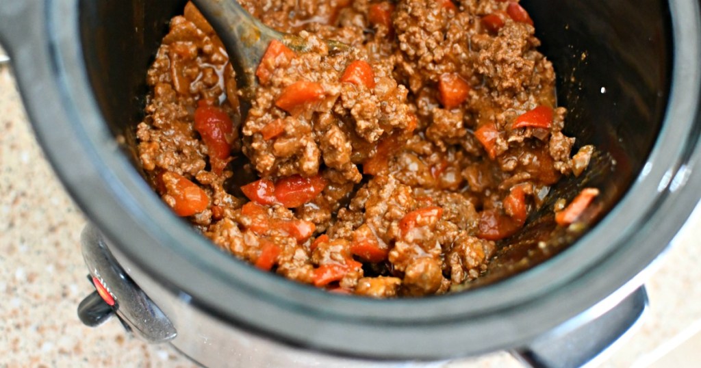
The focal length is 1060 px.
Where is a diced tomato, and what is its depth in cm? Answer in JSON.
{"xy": [214, 135], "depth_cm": 38.2}
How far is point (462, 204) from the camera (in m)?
0.39
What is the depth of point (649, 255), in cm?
30.1
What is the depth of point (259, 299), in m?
0.28
